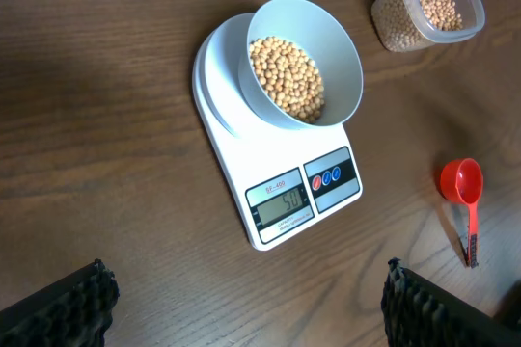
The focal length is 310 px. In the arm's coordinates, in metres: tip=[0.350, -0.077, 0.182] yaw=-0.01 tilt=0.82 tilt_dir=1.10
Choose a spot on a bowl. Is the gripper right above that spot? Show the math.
Bowl: at (289, 19)
Spot straight below the gripper: (151, 263)
Offset right in the image ≈ 0.095 m
Offset up in the image ≈ 0.225 m
Image right, in the arm's axes = (cos(yaw), sin(yaw)) = (cos(-0.01), sin(-0.01)) = (1.000, -0.010)
Image up, in the arm's axes = (-sin(yaw), cos(yaw)) = (0.010, 1.000)
Move = offset right * image right + offset up * image up = 0.095 * (1.000, -0.010) + 0.225 * (0.010, 1.000) = (0.097, 0.224) m
New position = tip + move = (0.350, -0.077) + (0.097, 0.224) = (0.447, 0.147) m
Length of the move = sqrt(0.097^2 + 0.224^2) = 0.244 m
Lined up (within 0.02 m)? 0.244 >= 0.02, so no
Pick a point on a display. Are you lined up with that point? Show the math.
Display: at (285, 202)
Spot straight below the gripper: (151, 263)
Offset right in the image ≈ 0.120 m
Offset up in the image ≈ 0.059 m
Image right, in the arm's axes = (cos(yaw), sin(yaw)) = (cos(-0.01), sin(-0.01)) = (1.000, -0.010)
Image up, in the arm's axes = (-sin(yaw), cos(yaw)) = (0.010, 1.000)
Move = offset right * image right + offset up * image up = 0.120 * (1.000, -0.010) + 0.059 * (0.010, 1.000) = (0.121, 0.058) m
New position = tip + move = (0.350, -0.077) + (0.121, 0.058) = (0.471, -0.019) m
Length of the move = sqrt(0.121^2 + 0.058^2) = 0.134 m
Lined up (within 0.02 m)? 0.134 >= 0.02, so no
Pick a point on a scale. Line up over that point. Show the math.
Scale: at (289, 168)
Spot straight below the gripper: (151, 263)
Offset right in the image ≈ 0.123 m
Offset up in the image ≈ 0.094 m
Image right, in the arm's axes = (cos(yaw), sin(yaw)) = (cos(-0.01), sin(-0.01)) = (1.000, -0.010)
Image up, in the arm's axes = (-sin(yaw), cos(yaw)) = (0.010, 1.000)
Move = offset right * image right + offset up * image up = 0.123 * (1.000, -0.010) + 0.094 * (0.010, 1.000) = (0.124, 0.093) m
New position = tip + move = (0.350, -0.077) + (0.124, 0.093) = (0.474, 0.016) m
Length of the move = sqrt(0.124^2 + 0.093^2) = 0.155 m
Already lined up (within 0.02 m)? 0.155 >= 0.02, so no
